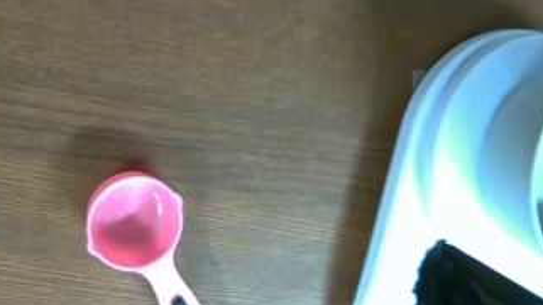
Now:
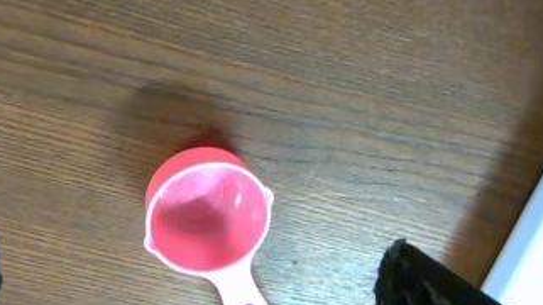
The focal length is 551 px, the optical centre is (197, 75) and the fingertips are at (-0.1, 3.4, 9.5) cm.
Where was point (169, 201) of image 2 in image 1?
[106, 219]
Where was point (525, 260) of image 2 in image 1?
[388, 239]
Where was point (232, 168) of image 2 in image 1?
[151, 182]
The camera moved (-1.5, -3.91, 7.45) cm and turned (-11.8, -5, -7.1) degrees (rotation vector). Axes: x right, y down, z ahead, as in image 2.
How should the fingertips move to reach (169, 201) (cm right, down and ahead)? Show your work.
In image 1: (106, 219)
Lens distortion: small
With the camera's turn undone = (106, 219) rotated by (11.8, 5, 7.1) degrees = (147, 93)
Disparity in y = 93 − 201 = -108 px
Pixels from centre = 93 − 75 = 18 px
Depth = (focal length × move down − pixels from centre × move ahead) / disparity = (551 × (-3.91) − 18 × 7.45) / (-108) = (-2154.41 − 134.1) / (-108) = -2288.51 / (-108) = 21.2 cm
Right of the camera = (x − centre x) × depth / focal length = (169 − 197) × 21.2 / 551 = -1.1 cm
Down from the camera = (y − centre y) × depth / focal length = (201 − 75) × 21.2 / 551 = 4.8 cm
Offset = (right, down, depth) − fingertips = (-1.1, 4.8, 21.2) − (-0.1, 3.4, 9.5) = (-1.0, 1.4, 11.7) cm
Between the fingers? no
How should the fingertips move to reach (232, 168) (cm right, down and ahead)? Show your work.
In image 1: (151, 182)
Lens distortion: small
With the camera's turn undone = (151, 182) rotated by (11.8, 5, 7.1) degrees = (194, 64)
Disparity in y = 64 − 168 = -104 px
Pixels from centre = 64 − 75 = -11 px
Depth = (focal length × move down − pixels from centre × move ahead) / disparity = (551 × (-3.91) − (-11) × 7.45) / (-104) = (-2154.41 − (-81.95)) / (-104) = -2072.46 / (-104) = 19.9 cm
Right of the camera = (x − centre x) × depth / focal length = (232 − 197) × 19.9 / 551 = 1.3 cm
Down from the camera = (y − centre y) × depth / focal length = (168 − 75) × 19.9 / 551 = 3.4 cm
Offset = (right, down, depth) − fingertips = (1.3, 3.4, 19.9) − (-0.1, 3.4, 9.5) = (1.4, 0.0, 10.4) cm
Between the fingers? no
